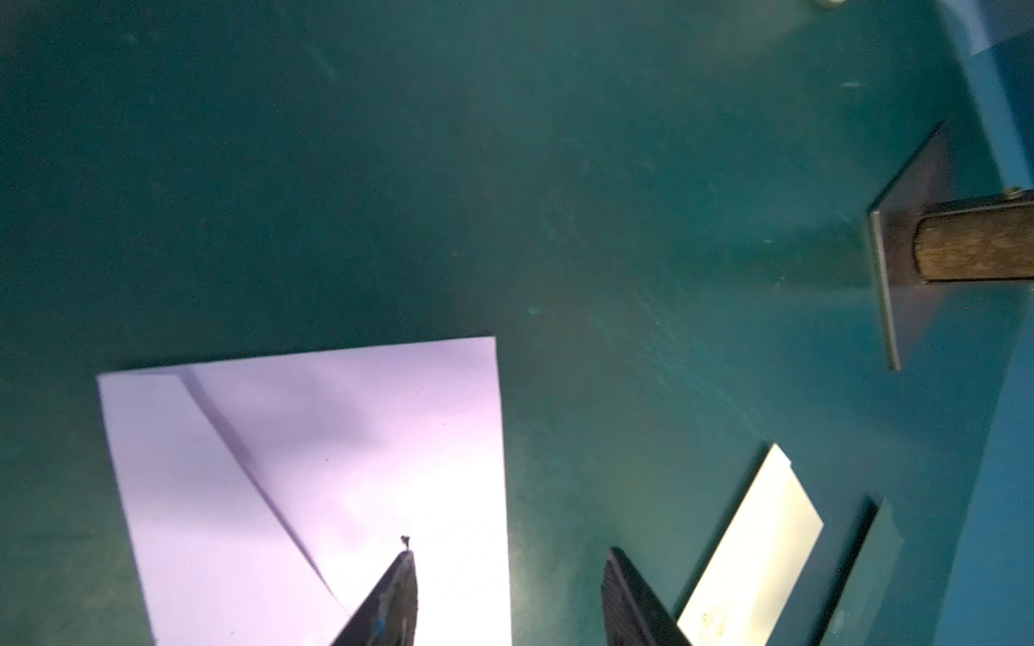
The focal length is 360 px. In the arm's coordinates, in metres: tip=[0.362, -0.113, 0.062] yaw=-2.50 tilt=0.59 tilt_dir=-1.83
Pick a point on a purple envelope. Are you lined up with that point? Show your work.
Purple envelope: at (313, 447)
Where the gripper would land: (452, 472)
Offset right in the image ≈ -0.046 m
Offset up in the image ≈ 0.017 m
Image right, in the arm's axes = (cos(yaw), sin(yaw)) = (cos(-2.50), sin(-2.50)) = (-0.801, -0.598)
Image up, in the arm's axes = (-sin(yaw), cos(yaw)) = (0.598, -0.801)
Move = offset right · image right + offset up · image up = -0.046 · (-0.801, -0.598) + 0.017 · (0.598, -0.801) = (0.047, 0.014) m
New position = tip + move = (0.362, -0.113) + (0.047, 0.014) = (0.409, -0.099) m
Length of the move = √(0.047² + 0.014²) = 0.049 m
Lined up (within 0.02 m)? 0.049 ≥ 0.02, so no
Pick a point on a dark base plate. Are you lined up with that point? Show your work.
Dark base plate: at (906, 246)
Where the gripper would land: (452, 472)
Offset right in the image ≈ 0.378 m
Offset up in the image ≈ 0.101 m
Image right, in the arm's axes = (cos(yaw), sin(yaw)) = (cos(-2.50), sin(-2.50)) = (-0.801, -0.598)
Image up, in the arm's axes = (-sin(yaw), cos(yaw)) = (0.598, -0.801)
Move = offset right · image right + offset up · image up = 0.378 · (-0.801, -0.598) + 0.101 · (0.598, -0.801) = (-0.242, -0.307) m
New position = tip + move = (0.362, -0.113) + (-0.242, -0.307) = (0.120, -0.420) m
Length of the move = √((-0.242)² + (-0.307)²) = 0.391 m
Lined up (within 0.02 m)? 0.391 ≥ 0.02, so no
